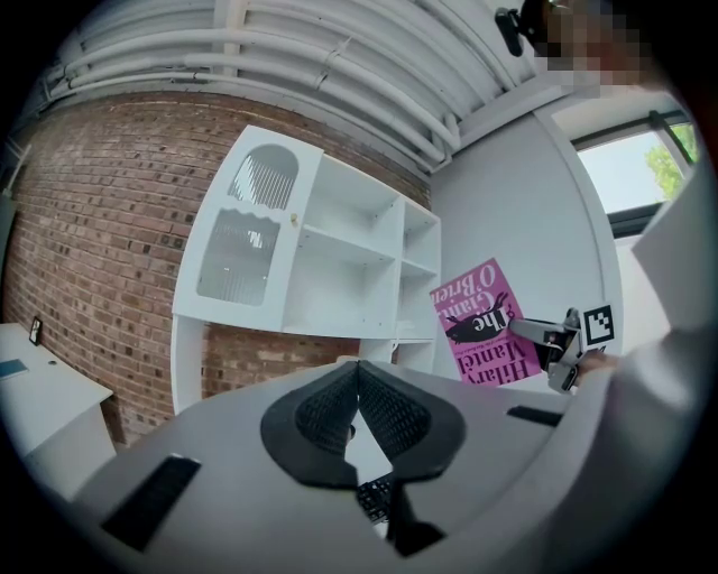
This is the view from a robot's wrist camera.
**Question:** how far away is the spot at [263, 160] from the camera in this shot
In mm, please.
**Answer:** 435 mm

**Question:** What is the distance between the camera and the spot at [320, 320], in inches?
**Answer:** 29.4 in

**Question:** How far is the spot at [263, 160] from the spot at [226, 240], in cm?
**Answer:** 28.9 cm

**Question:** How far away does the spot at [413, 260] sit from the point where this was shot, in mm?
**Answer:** 996 mm

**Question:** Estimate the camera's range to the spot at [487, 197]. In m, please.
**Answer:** 0.936 m

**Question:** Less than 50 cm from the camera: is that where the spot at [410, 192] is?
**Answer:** No

